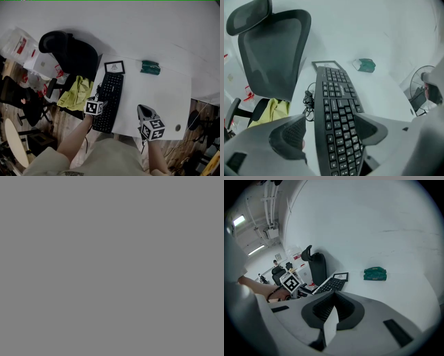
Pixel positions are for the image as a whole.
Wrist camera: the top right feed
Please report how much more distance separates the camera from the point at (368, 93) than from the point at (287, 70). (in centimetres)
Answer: 5.8
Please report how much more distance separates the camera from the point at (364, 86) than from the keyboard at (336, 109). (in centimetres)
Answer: 16.0
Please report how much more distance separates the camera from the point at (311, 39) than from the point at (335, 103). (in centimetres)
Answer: 11.5
